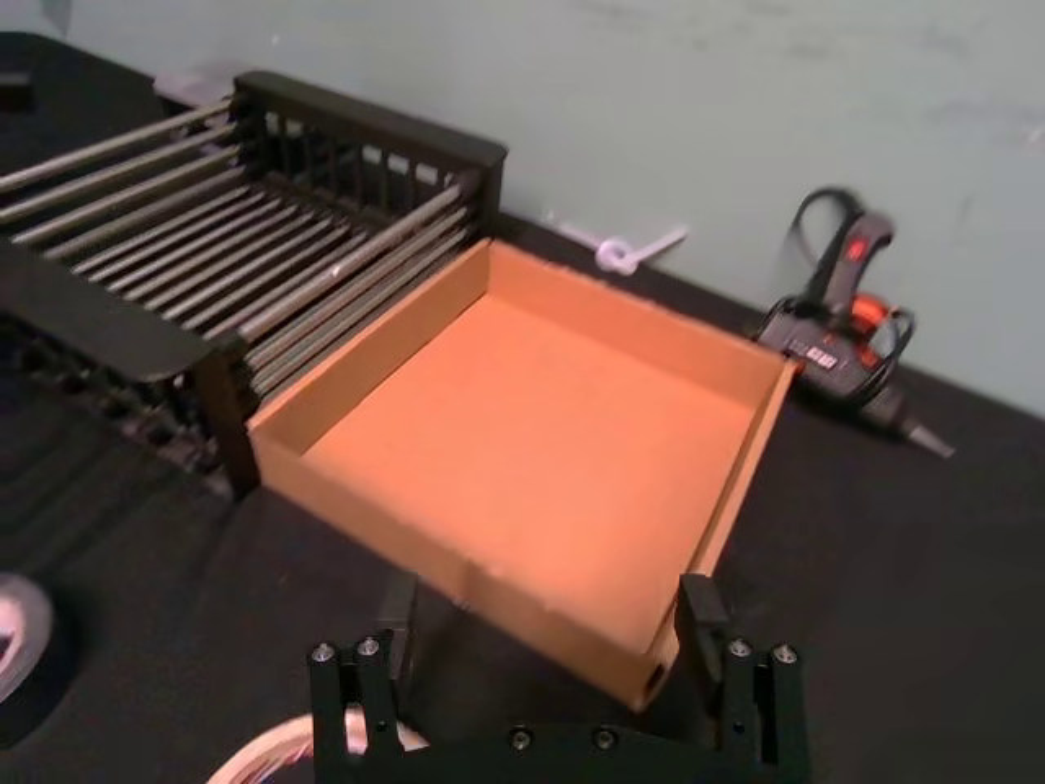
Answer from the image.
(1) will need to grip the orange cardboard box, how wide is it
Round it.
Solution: Around 20 cm.
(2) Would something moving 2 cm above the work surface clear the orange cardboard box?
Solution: No.
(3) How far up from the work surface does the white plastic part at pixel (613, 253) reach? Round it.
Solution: Around 3 cm.
